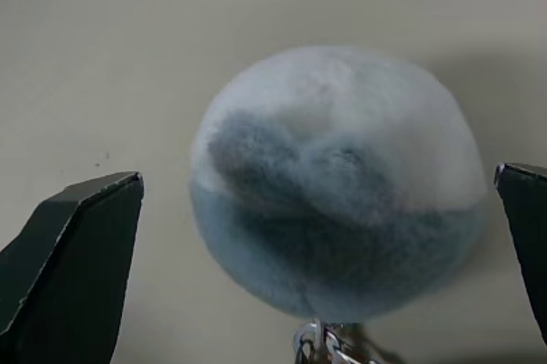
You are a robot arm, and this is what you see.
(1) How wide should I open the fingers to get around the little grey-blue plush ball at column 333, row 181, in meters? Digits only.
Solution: 0.062
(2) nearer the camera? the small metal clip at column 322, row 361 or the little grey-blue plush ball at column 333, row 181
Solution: little grey-blue plush ball
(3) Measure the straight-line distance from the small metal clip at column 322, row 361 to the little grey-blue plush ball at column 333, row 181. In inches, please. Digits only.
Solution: 2.7
